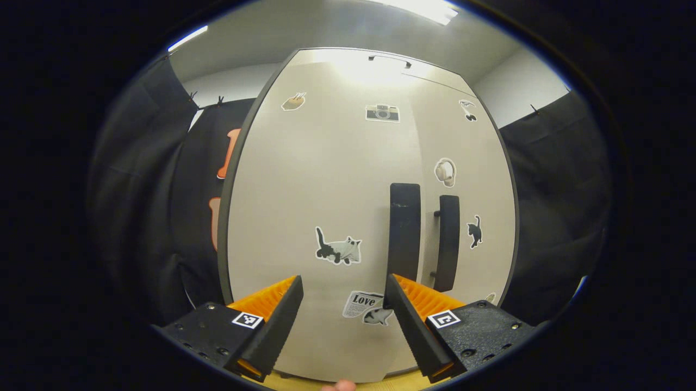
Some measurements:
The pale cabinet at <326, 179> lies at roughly 0.21 m from the camera.
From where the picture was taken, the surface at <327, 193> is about 0.21 m away.
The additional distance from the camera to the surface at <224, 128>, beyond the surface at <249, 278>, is 0.34 m.
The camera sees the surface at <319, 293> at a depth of 0.18 m.
